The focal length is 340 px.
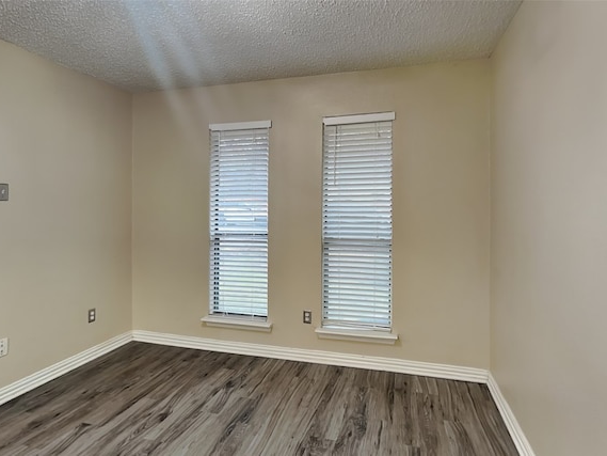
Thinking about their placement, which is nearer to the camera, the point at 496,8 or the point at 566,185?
the point at 566,185

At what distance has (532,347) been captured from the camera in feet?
5.87

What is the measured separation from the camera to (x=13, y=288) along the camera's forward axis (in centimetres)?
254

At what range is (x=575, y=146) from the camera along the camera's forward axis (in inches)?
53.0

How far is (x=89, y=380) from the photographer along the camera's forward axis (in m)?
2.75

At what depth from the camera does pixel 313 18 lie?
7.03ft

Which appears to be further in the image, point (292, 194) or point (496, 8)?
point (292, 194)

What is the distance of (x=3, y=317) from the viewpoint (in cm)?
248

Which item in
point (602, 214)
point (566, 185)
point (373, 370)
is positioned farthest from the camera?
point (373, 370)

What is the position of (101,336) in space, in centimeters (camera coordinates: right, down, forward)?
(-190, 103, 327)

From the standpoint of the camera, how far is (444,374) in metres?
2.77

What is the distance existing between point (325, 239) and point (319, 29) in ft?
5.33

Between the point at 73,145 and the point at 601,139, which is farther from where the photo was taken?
the point at 73,145

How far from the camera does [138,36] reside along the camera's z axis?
2.39m

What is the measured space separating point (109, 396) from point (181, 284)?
45.8 inches

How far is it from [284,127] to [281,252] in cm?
114

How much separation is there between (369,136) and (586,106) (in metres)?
1.76

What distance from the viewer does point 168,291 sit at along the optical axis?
11.5 ft

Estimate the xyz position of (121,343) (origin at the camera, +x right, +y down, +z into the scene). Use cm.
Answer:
(-182, 115, 346)

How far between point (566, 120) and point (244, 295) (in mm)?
2732

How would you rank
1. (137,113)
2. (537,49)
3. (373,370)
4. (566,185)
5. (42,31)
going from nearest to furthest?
(566,185) → (537,49) → (42,31) → (373,370) → (137,113)

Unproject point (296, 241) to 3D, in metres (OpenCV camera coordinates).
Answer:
(-0.07, 0.13, 3.11)

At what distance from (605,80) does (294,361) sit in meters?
2.81
